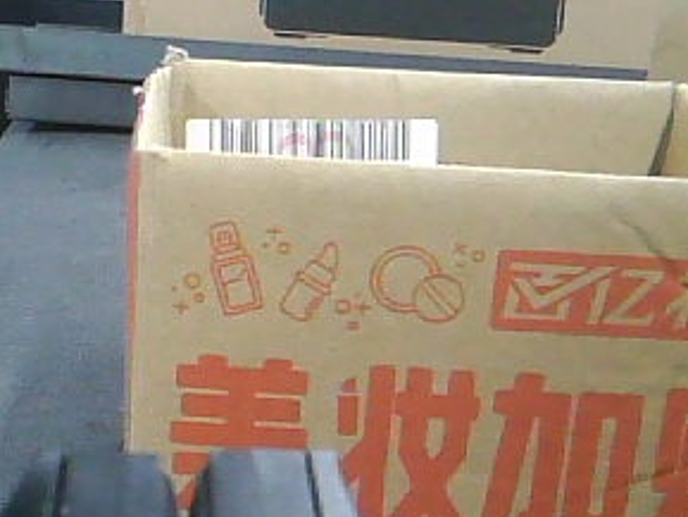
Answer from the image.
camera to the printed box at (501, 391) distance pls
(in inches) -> 13.6
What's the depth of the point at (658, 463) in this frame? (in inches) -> 14.1
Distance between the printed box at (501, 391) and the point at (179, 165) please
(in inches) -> 4.4
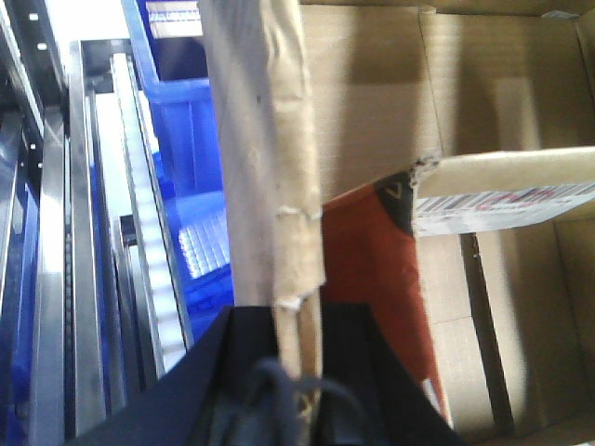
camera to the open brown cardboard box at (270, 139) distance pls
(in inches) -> 3.9
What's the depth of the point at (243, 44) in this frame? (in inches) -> 4.6
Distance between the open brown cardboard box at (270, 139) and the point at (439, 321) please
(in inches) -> 9.6
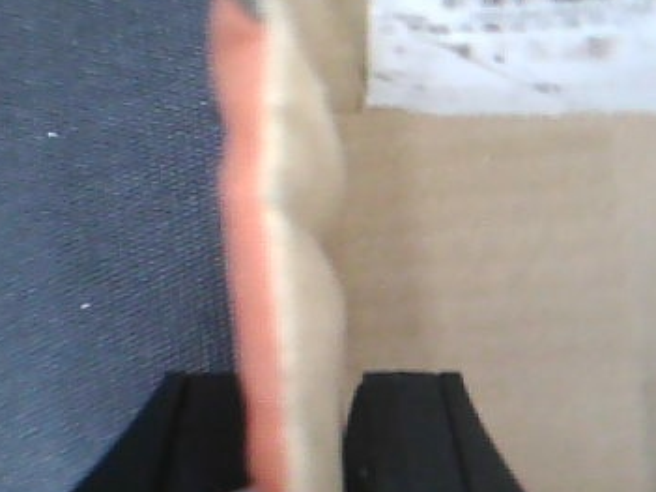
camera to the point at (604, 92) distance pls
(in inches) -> 6.6
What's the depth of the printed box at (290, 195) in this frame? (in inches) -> 3.3
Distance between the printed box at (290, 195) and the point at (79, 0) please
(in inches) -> 7.1
